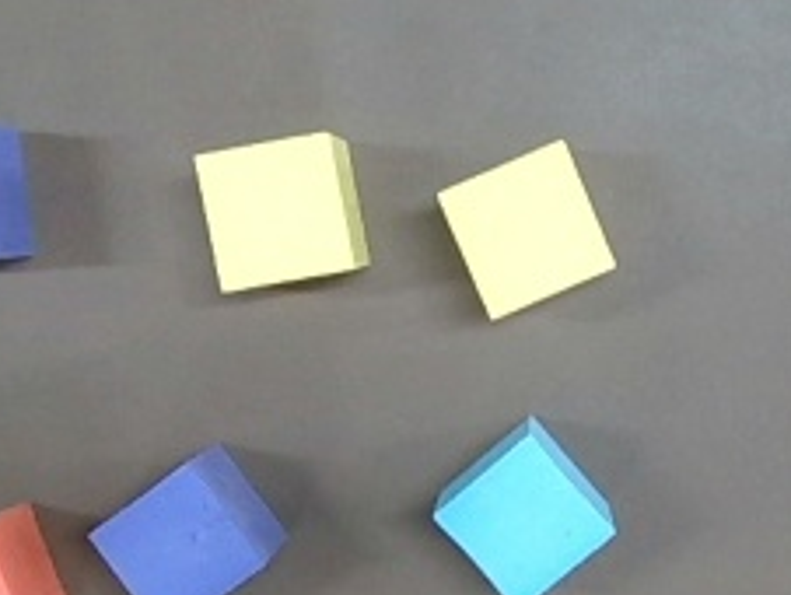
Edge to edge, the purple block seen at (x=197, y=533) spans 7.3 centimetres.
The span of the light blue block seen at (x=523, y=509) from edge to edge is 6.4 centimetres.
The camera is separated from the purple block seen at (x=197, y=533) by 62.3 centimetres.
